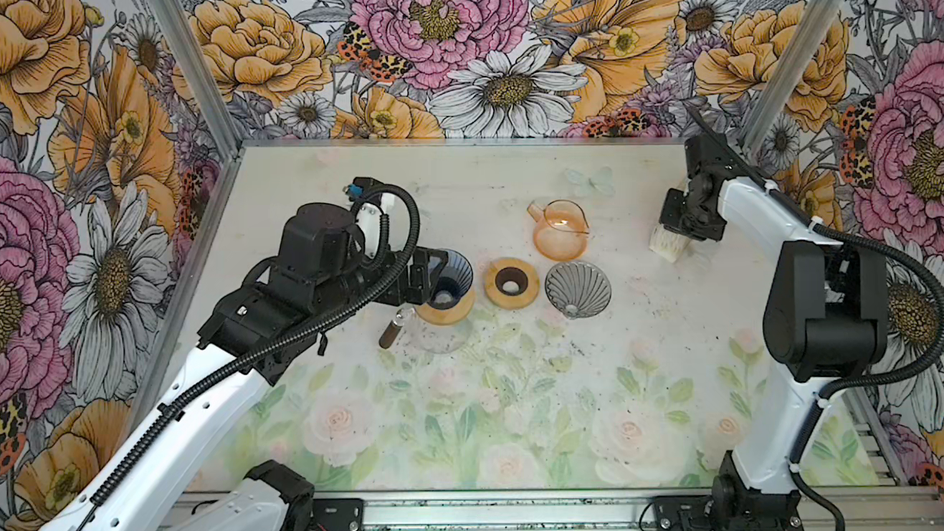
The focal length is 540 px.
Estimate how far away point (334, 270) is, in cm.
54.5
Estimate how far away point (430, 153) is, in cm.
123.0
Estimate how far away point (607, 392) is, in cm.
88.2
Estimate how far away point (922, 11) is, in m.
0.81
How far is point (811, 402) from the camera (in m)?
0.57
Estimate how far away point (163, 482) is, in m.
0.42
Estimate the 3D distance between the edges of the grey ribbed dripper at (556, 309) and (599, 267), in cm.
10.7
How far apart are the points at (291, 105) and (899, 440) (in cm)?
126.5
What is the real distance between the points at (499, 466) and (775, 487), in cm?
36.3
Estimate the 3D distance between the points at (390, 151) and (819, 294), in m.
0.90
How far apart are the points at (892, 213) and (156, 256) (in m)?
1.25
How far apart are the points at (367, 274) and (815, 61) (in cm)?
96.5
